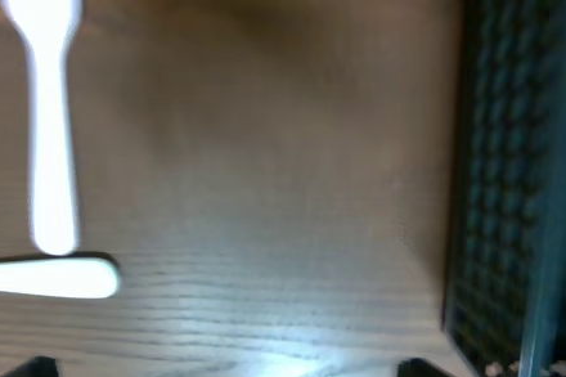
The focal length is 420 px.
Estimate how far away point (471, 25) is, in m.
0.196
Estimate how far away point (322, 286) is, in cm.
23.1
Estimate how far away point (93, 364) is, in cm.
24.4
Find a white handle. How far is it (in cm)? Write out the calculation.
Pixel: (70, 277)
Endpoints: (27, 261), (27, 294)
Apparent size = 294 - 261 = 33 px
True size ≈ 1.9 cm
Distance = focal length * true size / apparent size = 420 * 1.9 / 33 = 24.2 cm
